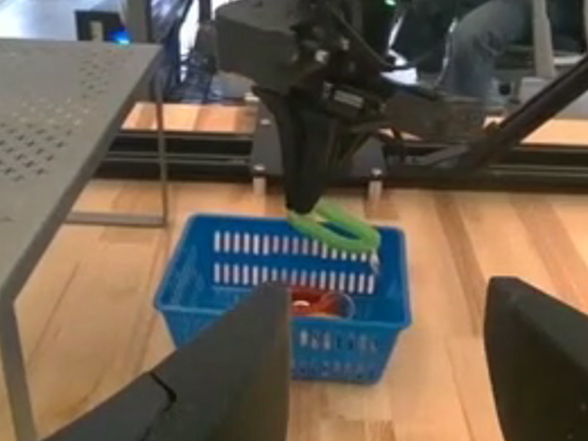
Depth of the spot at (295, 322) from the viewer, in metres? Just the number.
0.435
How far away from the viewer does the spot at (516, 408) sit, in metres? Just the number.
0.092
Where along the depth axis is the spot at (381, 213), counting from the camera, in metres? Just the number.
0.655
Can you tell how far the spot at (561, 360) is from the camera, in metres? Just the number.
0.079
